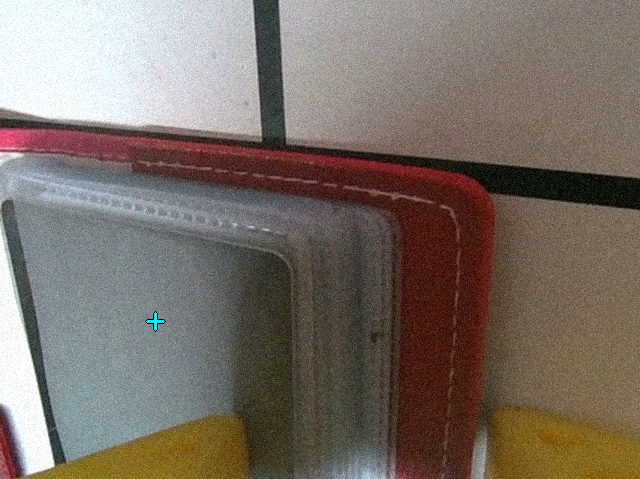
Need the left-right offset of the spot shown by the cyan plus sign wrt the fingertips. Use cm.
left: 3.2 centimeters
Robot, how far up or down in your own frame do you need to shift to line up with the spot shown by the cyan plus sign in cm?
up: 1.7 centimeters
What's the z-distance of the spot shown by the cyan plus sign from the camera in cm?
9.2 centimeters
